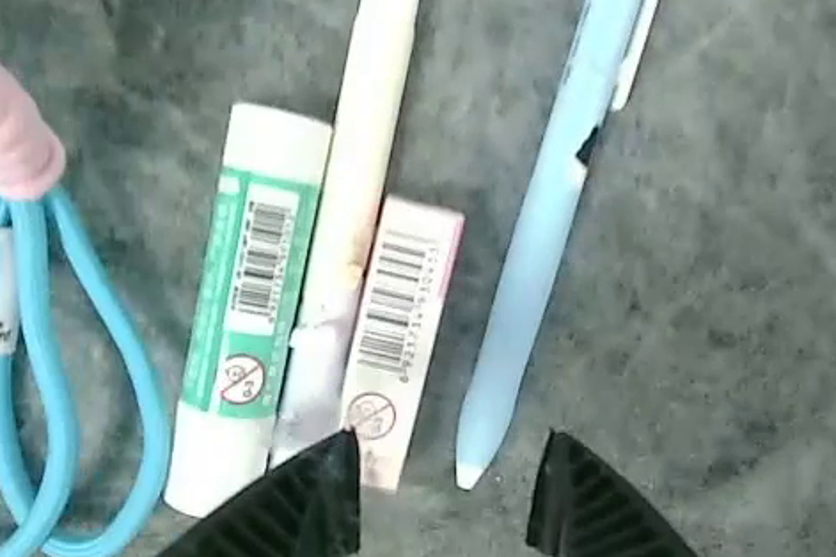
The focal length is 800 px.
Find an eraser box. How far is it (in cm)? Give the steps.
Position in the image: (400, 334)
Edges: (356, 335), (432, 353)
Span in pixels = sqrt((432 - 356)**2 + (353 - 335)**2) = 78 px
Real span ~ 1.6 cm
Distance from the camera = focal length * real span / span in pixels = 800 * 1.6 / 78 = 16.4 cm
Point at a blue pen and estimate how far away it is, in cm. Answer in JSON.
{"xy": [567, 194], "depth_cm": 16.3}
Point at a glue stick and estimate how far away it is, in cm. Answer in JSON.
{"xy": [245, 307], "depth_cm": 15.5}
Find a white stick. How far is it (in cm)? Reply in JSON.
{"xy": [364, 139], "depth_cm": 15.7}
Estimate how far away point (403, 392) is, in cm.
16.3
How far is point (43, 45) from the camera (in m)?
0.159
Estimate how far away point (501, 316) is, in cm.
16.9
